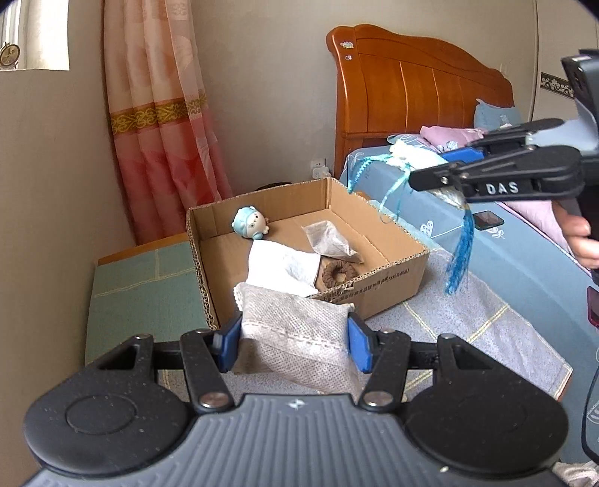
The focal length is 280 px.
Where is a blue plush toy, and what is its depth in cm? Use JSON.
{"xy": [248, 224], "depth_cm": 40.5}
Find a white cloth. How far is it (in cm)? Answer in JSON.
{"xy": [275, 266], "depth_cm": 33.3}
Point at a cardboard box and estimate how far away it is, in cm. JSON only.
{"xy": [392, 271], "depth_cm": 27.7}
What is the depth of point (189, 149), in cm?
74.2
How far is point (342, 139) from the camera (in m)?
1.173
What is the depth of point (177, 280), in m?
0.373
